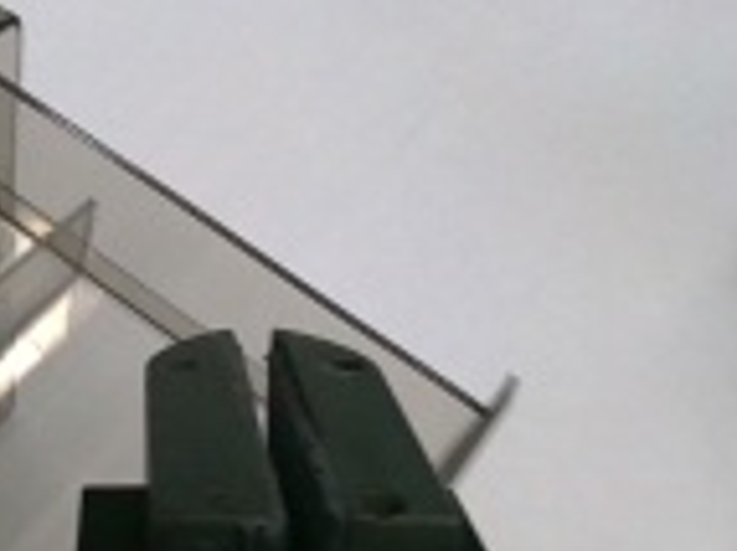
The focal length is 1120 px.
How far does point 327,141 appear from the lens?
1.071 feet

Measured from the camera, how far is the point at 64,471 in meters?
0.23

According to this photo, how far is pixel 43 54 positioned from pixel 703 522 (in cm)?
21.7

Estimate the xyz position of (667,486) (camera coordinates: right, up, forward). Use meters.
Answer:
(0.067, -0.049, 0.273)

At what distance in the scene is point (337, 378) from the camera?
10.0cm

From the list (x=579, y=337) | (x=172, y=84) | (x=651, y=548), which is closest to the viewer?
(x=651, y=548)

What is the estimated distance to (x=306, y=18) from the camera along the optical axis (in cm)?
36.4

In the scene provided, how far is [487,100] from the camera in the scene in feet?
1.17

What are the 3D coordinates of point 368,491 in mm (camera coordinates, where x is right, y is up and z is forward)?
(0, -16, 81)

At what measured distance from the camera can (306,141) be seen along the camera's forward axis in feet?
1.06

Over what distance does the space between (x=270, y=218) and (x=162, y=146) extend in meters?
0.04

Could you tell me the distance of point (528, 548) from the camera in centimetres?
25.1

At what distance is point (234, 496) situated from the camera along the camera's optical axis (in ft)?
0.26

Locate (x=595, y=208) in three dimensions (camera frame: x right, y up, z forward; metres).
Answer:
(0.061, 0.018, 0.334)

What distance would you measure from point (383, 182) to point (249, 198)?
4.0cm

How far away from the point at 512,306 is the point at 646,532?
67 mm

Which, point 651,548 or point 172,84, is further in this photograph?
point 172,84

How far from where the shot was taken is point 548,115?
0.36 metres

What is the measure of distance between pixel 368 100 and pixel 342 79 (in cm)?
1.1

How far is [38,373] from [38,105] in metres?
0.10

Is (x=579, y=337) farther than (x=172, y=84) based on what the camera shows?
No

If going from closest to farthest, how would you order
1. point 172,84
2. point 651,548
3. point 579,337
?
point 651,548
point 579,337
point 172,84
